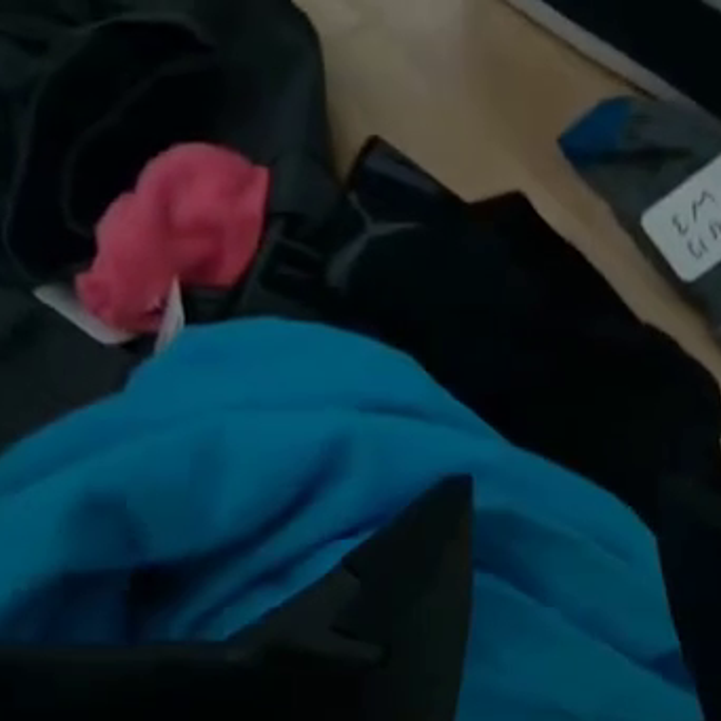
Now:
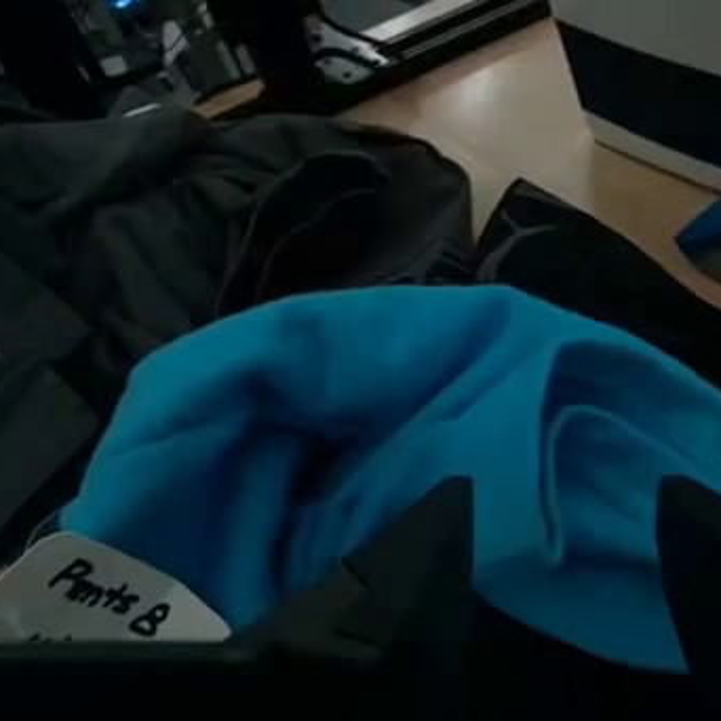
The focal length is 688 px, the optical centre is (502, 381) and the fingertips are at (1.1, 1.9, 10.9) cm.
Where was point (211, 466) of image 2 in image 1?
[35, 634]
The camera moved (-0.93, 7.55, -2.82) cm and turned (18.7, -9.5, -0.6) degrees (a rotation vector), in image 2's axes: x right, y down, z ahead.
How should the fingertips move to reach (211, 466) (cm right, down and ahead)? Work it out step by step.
In image 1: (35, 634)
Lens distortion: small
Without the rotation = (35, 634) rotated by (-18.7, 9.5, 0.6) degrees = (114, 885)
Disparity in y = 885 − 466 = 419 px
Pixels from centre = 885 − 381 = 504 px
Depth = (focal length × move down − pixels from centre × move ahead) ÷ disparity = (688 × 7.55 − 504 × (-2.82)) ÷ 419 = (5194.4 − (-1421.28)) ÷ 419 = 6615.68 ÷ 419 = 15.8 cm
Right of the camera = (x − centre x) × depth ÷ focal length = (211 − 502) × 15.8 ÷ 688 = -6.7 cm
Down from the camera = (y − centre y) × depth ÷ focal length = (466 − 381) × 15.8 ÷ 688 = 2.0 cm
From the fingertips = (right, down, depth) − fingertips = (-6.7, 2.0, 15.8) − (1.1, 1.9, 10.9) = (-7.8, 0.1, 4.9) cm
If I closed now, would that point be between the fingertips? no
